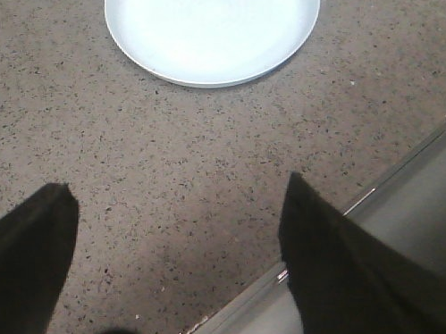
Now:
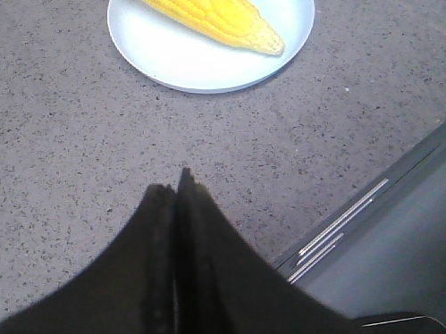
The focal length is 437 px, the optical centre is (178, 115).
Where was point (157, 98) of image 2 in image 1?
[157, 92]
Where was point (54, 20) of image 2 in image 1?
[49, 10]
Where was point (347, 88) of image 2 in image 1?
[352, 82]
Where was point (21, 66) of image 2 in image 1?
[15, 59]
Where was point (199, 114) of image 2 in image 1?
[200, 109]
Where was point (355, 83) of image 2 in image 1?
[361, 76]
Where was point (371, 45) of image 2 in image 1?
[378, 35]
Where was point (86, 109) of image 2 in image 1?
[83, 104]
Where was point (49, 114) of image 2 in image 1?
[45, 109]
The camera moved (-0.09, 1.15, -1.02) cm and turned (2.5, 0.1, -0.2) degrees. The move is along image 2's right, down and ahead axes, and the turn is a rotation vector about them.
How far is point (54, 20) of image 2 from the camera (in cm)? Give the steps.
Match in image 1: (49, 10)
Lens distortion: small
With the camera's turn undone = (49, 10) rotated by (-2.5, -0.1, 0.2) degrees = (50, 29)
Disparity in y = 29 - 20 = 9 px, too small to triangulate
Depth ~ 42.5 cm
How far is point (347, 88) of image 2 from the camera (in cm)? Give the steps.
Match in image 1: (352, 82)
Lens distortion: small
With the camera's turn undone = (352, 82) rotated by (-2.5, -0.1, 0.2) degrees = (351, 102)
Disparity in y = 102 - 88 = 14 px
Pixels from centre = 102 - 115 = -13 px
Depth = (focal length * move down - pixels from centre * move ahead) / disparity = (437 * 1.15 - (-13) * (-1.02)) / 14 = (502.55 - 13.26) / 14 = 489.29 / 14 = 34.9 cm
